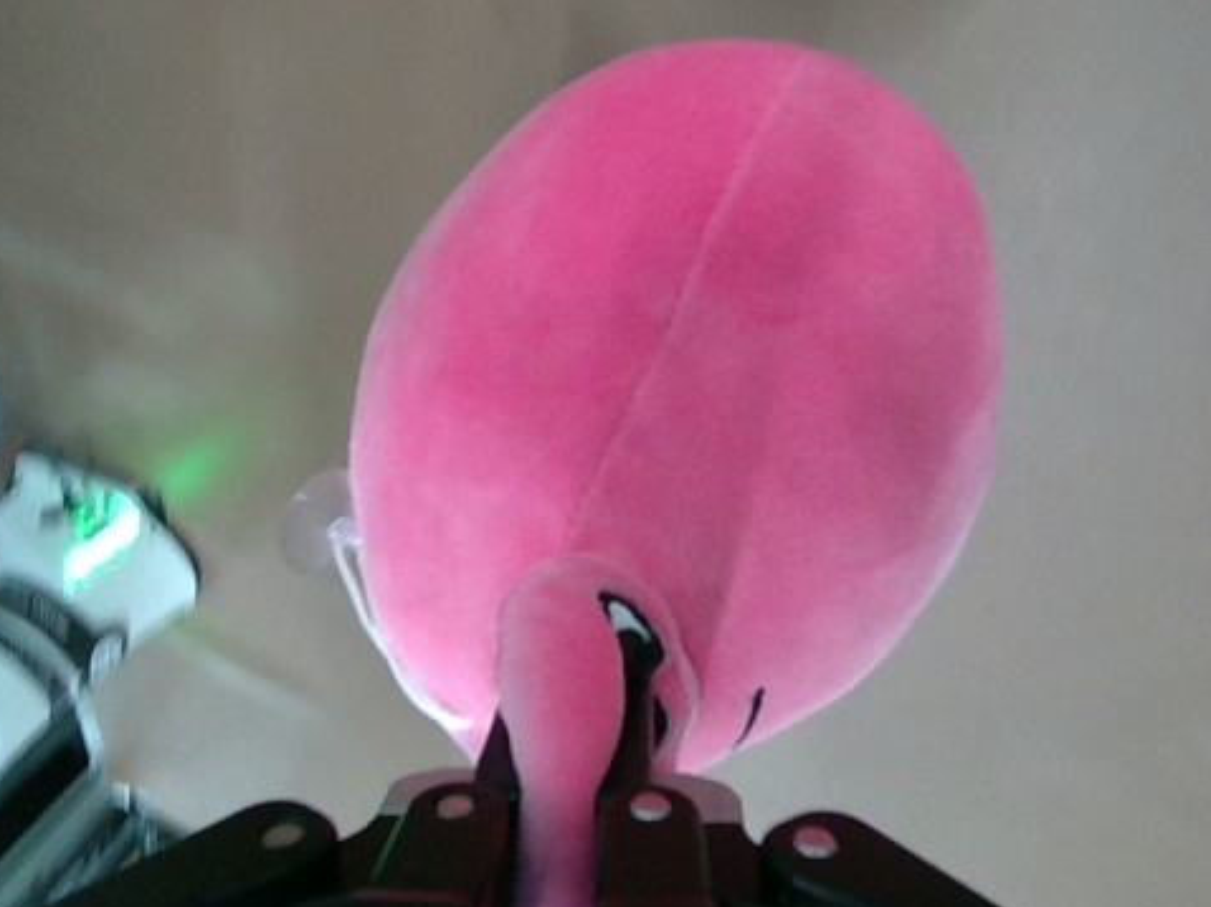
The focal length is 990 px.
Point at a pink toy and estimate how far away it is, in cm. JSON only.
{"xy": [677, 371], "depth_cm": 16.2}
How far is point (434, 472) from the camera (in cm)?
16.3
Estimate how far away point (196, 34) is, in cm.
60.2
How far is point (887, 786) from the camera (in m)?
0.778
